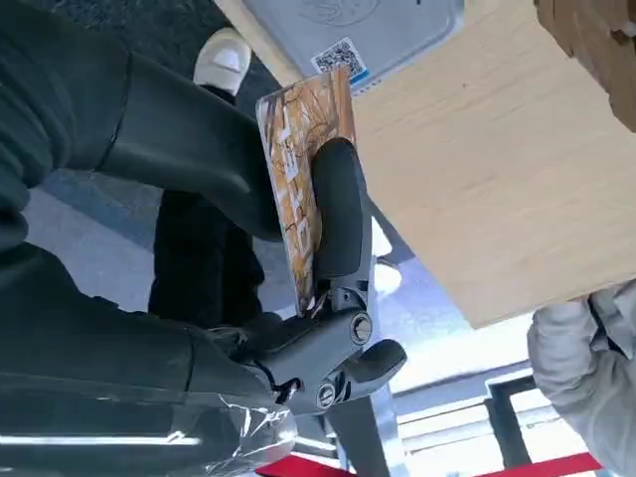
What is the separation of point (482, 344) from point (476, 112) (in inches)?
100.93

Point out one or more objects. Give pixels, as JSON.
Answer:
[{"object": "brown-patterned card", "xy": [300, 190]}]

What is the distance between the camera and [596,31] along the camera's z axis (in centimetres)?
13.2

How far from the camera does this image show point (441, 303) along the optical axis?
210.1cm

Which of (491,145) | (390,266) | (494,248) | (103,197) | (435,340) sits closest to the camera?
(491,145)

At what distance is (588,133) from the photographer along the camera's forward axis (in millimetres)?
315

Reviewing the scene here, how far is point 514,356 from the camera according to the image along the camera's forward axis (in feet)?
9.242

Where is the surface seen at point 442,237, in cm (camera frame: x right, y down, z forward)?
(11.8, -0.1, 40.2)

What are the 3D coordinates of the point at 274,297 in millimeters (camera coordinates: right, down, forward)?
(-180, 249, 1813)

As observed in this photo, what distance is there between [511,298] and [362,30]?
421 mm

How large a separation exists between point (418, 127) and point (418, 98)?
0.023 metres

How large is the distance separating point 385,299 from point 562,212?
1.654 metres

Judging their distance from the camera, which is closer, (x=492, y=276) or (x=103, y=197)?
(x=492, y=276)

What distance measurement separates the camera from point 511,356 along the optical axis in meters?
2.809

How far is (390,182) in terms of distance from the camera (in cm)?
33.4

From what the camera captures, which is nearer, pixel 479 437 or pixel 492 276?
pixel 492 276

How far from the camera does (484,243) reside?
42.0cm

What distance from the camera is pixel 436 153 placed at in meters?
0.315
